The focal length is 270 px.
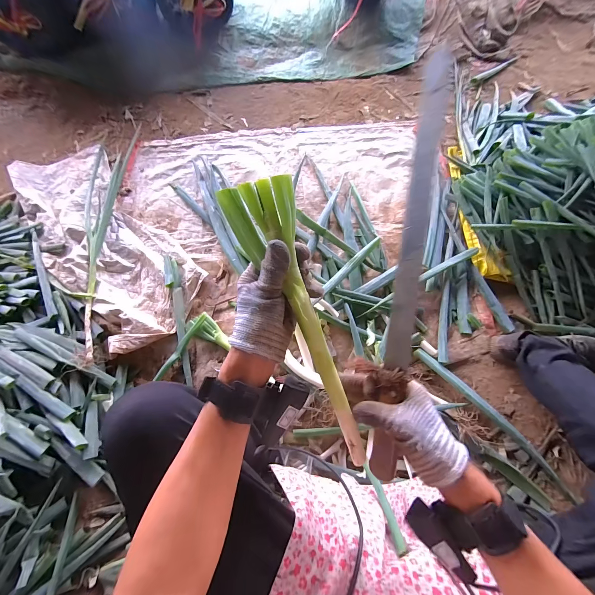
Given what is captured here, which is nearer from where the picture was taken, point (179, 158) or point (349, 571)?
point (349, 571)

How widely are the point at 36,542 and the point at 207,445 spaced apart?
739 mm

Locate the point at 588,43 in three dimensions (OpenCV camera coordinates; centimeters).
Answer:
(141.3, -123.1, 130.6)

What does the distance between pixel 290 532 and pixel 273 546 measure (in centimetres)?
2.2

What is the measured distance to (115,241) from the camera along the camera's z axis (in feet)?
2.855

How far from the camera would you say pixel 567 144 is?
2.609ft

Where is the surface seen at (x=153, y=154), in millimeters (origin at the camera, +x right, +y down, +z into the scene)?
(-544, -539, 1018)

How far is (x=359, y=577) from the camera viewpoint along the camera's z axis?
12.58 inches

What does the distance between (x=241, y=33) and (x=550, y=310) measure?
5.336 feet

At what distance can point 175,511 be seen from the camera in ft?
0.722

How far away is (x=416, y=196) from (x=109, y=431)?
15.74 inches

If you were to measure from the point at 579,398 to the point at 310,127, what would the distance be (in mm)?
1136

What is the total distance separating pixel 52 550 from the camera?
596 mm

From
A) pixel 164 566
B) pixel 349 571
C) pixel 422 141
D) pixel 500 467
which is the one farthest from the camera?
pixel 500 467

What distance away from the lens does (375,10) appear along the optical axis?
3.873 feet

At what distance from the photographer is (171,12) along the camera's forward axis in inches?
41.31

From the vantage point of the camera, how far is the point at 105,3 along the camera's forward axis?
3.295 feet

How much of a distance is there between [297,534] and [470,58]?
5.982ft

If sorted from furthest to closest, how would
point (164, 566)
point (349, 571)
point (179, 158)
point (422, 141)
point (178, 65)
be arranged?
point (178, 65)
point (179, 158)
point (349, 571)
point (422, 141)
point (164, 566)

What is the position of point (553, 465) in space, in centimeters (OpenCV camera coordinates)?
(64.1, 42.1, 67.4)

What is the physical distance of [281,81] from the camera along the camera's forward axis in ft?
3.764

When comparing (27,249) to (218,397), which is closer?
(218,397)

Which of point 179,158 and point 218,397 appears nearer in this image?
point 218,397
